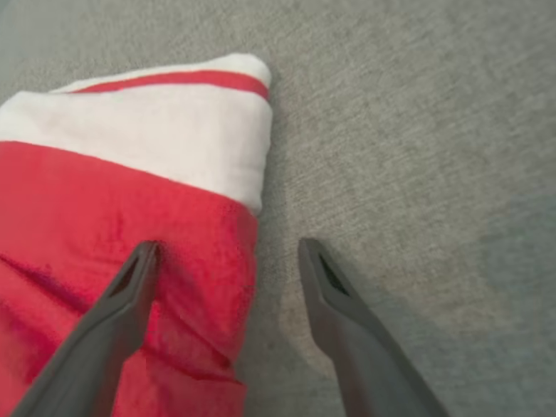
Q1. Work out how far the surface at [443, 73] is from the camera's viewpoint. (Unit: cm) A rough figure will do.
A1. 10 centimetres

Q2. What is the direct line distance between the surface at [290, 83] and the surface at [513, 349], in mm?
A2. 90 millimetres

